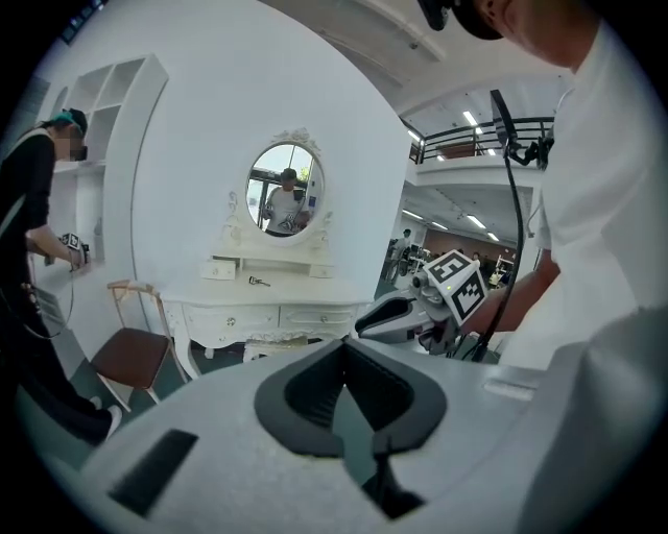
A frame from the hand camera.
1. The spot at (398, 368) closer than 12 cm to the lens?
yes
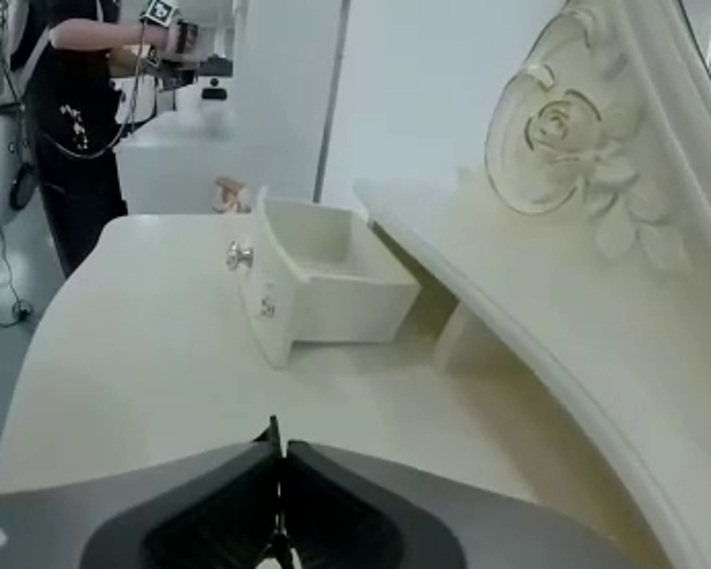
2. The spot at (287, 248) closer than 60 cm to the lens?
yes
